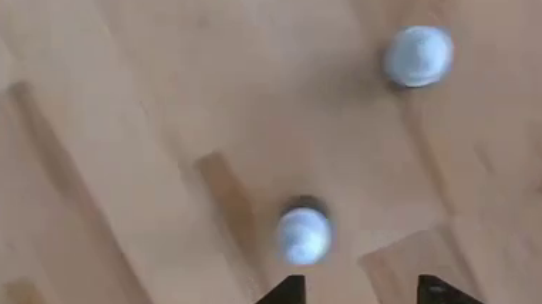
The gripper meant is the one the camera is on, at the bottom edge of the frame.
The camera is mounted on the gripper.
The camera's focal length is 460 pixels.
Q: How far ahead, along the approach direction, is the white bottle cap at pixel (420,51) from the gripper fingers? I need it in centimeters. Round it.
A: 5 centimeters
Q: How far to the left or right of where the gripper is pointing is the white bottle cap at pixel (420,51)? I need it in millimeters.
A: Right 20 millimeters
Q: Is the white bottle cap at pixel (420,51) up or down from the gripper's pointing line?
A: Up
